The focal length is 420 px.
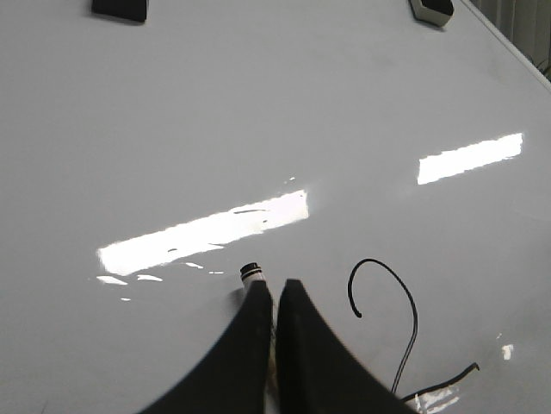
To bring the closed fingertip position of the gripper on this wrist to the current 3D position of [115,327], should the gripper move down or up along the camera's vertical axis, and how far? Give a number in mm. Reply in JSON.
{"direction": "down", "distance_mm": 52}

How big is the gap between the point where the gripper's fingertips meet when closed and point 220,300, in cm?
18.6

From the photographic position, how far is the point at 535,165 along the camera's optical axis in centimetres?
51.2

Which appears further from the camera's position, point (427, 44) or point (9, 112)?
point (427, 44)

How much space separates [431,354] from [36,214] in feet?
0.983

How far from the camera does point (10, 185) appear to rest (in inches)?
11.54

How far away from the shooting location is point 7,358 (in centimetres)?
23.9

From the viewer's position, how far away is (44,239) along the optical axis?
281 millimetres

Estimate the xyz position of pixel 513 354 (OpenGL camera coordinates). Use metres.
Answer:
(0.192, -0.133, -0.346)

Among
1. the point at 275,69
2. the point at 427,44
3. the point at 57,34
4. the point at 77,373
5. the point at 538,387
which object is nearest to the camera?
the point at 77,373

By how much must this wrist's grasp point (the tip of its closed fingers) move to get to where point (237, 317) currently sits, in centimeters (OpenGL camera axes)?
(-0.8, 0.6, 2.8)

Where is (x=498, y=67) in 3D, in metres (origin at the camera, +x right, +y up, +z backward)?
(0.323, 0.177, -0.624)

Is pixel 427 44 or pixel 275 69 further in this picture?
pixel 427 44

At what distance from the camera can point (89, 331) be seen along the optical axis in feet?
0.850

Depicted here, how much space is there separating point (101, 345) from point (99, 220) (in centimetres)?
8.5

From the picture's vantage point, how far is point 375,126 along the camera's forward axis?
1.495 ft

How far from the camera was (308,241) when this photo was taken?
344mm

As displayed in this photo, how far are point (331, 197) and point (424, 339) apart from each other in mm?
136

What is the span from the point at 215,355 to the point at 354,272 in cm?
27.7

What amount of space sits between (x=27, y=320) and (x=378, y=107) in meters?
0.383

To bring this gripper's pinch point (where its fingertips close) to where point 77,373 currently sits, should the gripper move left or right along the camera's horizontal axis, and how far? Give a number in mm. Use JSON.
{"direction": "left", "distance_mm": 113}

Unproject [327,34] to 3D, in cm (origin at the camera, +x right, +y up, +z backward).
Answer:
(6.4, 19.2, -52.6)

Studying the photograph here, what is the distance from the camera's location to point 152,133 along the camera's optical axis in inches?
13.95

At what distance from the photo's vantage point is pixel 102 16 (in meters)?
0.409

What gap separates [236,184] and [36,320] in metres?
0.168

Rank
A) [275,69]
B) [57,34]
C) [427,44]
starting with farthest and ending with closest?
[427,44] → [275,69] → [57,34]
